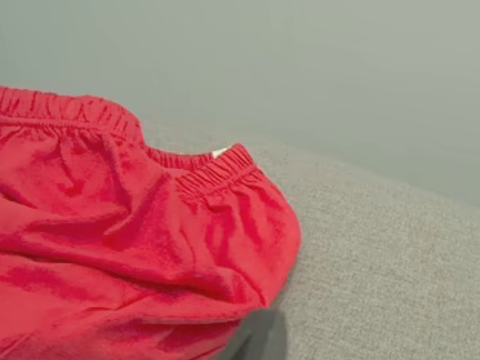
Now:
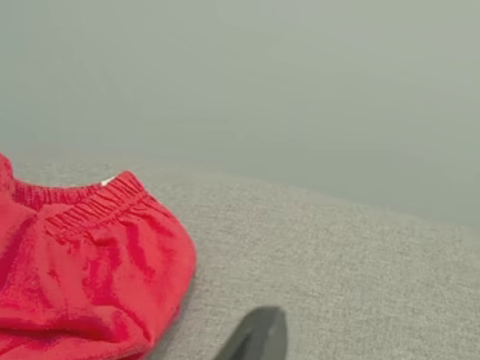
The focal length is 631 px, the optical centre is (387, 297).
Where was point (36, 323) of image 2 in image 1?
[166, 276]
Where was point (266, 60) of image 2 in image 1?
[358, 49]
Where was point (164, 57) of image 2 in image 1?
[259, 39]
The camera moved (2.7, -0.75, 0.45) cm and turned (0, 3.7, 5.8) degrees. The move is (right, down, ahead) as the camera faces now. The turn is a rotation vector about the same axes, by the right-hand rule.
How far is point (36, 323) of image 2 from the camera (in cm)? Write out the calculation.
In image 1: (166, 276)
Lens distortion: small
Corrected for the turn = (166, 276) rotated by (0, -3.7, -5.8) degrees = (118, 301)
Parallax in x = 118 - 36 = 82 px
Pixels from centre = 118 - 387 = -269 px
Depth = (focal length · move right - pixels from centre · move ahead) / parallax = (631 · 2.7 - (-269) · 0.45) / 82 = (1703.7 - (-121.05)) / 82 = 1824.75 / 82 = 22.3 cm
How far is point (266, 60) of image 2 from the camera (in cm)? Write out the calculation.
In image 1: (358, 49)
Lens distortion: small
Corrected for the turn = (358, 49) rotated by (0, -3.7, -5.8) degrees = (292, 54)
Parallax in x = 292 - 266 = 26 px
Pixels from centre = 292 - 387 = -95 px
Depth = (focal length · move right - pixels from centre · move ahead) / parallax = (631 · 2.7 - (-95) · 0.45) / 26 = (1703.7 - (-42.75)) / 26 = 1746.45 / 26 = 67.2 cm
